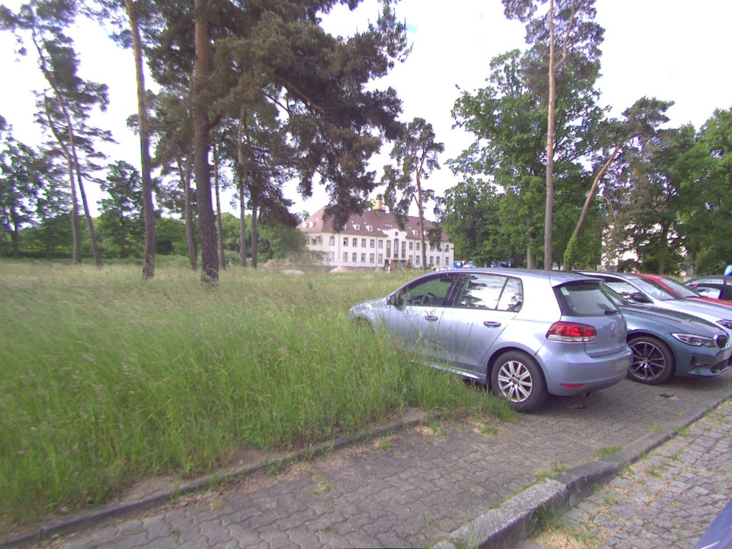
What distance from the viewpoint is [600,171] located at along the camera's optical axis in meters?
49.2

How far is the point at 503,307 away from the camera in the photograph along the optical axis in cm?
501

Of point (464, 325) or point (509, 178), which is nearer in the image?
point (464, 325)

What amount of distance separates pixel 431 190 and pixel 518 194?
1343 centimetres

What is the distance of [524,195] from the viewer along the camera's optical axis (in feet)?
160

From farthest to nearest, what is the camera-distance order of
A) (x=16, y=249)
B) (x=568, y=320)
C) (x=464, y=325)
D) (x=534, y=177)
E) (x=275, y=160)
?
1. (x=16, y=249)
2. (x=534, y=177)
3. (x=275, y=160)
4. (x=464, y=325)
5. (x=568, y=320)

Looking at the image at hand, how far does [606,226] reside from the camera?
4964 cm

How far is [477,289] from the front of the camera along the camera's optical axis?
5.29 meters

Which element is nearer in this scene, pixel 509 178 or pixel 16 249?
pixel 509 178

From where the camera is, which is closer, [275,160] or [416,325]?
[416,325]

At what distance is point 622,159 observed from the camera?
162 feet

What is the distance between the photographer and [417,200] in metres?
62.2

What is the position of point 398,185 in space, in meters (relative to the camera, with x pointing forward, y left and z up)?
(63.70, -4.62, 12.02)

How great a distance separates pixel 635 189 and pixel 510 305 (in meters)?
49.4

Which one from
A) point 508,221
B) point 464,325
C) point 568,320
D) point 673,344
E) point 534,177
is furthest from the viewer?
point 508,221

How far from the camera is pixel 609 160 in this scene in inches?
1882

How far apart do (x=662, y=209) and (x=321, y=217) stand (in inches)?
2240

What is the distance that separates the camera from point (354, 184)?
9637 millimetres

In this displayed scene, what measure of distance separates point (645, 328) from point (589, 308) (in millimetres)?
2662

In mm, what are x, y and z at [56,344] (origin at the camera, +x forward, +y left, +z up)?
(3342, 2203, -479)

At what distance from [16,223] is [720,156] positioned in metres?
112

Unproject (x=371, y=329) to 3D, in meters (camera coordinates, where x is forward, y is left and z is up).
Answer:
(5.05, -0.07, -0.59)

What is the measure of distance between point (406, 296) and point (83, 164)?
51.9 metres
